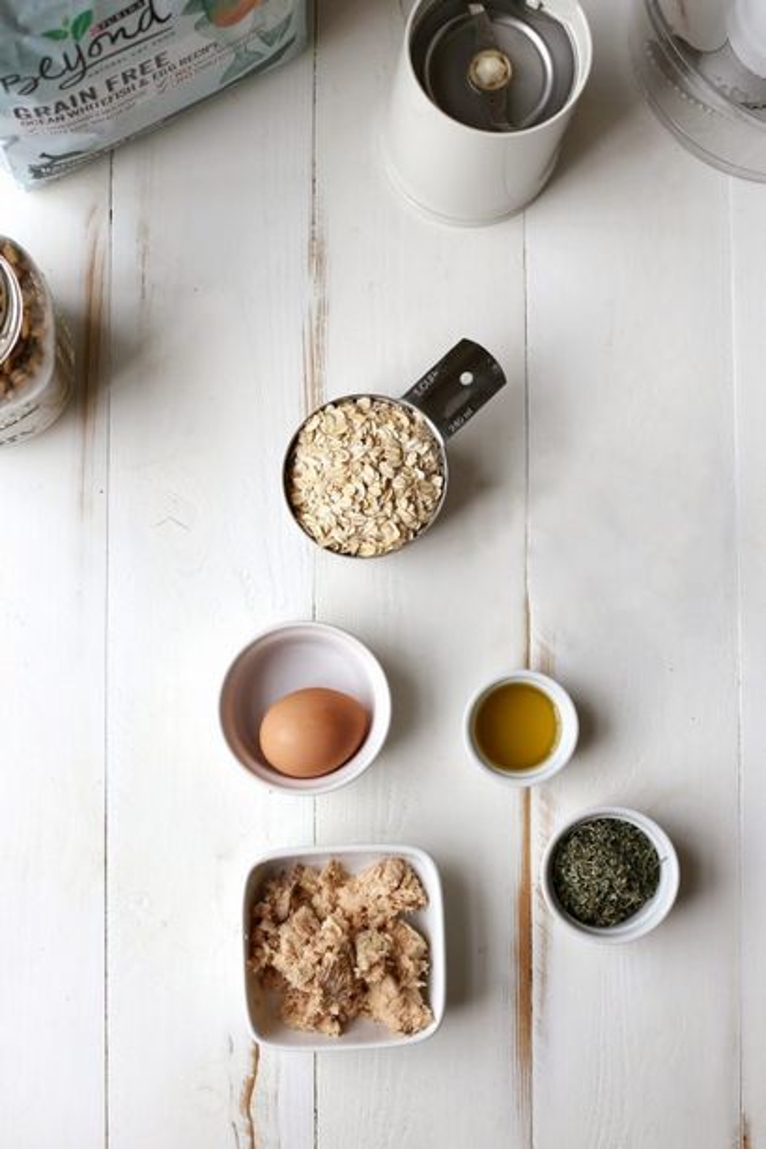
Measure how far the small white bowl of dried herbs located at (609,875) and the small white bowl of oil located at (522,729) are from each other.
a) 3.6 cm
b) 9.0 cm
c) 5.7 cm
b
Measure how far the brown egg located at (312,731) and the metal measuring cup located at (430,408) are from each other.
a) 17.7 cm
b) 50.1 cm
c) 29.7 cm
a
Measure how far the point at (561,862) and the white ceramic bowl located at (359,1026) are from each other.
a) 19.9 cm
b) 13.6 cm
b
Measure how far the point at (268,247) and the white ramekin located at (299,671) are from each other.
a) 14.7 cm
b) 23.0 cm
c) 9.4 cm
b
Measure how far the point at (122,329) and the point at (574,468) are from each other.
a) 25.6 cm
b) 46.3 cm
a
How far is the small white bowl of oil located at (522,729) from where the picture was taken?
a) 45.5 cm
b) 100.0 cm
b
